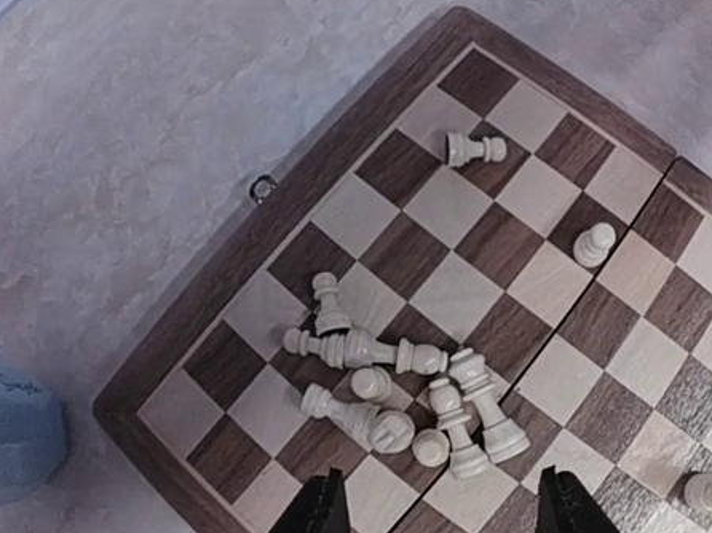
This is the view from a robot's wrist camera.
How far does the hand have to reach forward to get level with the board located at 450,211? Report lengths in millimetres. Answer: 172
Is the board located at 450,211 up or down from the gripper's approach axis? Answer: down
